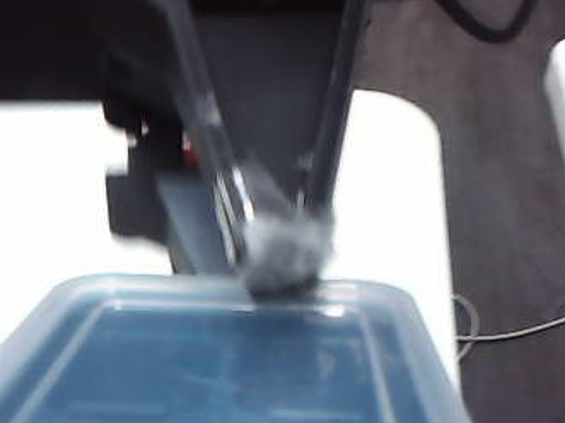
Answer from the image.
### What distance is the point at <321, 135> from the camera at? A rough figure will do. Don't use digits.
fifteen centimetres

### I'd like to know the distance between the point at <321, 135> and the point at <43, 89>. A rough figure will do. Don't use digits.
nine centimetres

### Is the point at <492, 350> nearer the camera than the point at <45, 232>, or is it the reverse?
the point at <45, 232>

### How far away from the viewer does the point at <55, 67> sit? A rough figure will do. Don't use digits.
twenty centimetres

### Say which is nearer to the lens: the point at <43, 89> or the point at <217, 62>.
the point at <217, 62>

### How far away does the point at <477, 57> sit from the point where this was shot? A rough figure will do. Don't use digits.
one hundred sixty-nine centimetres

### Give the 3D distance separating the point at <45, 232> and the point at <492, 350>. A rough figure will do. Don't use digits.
eighty-nine centimetres

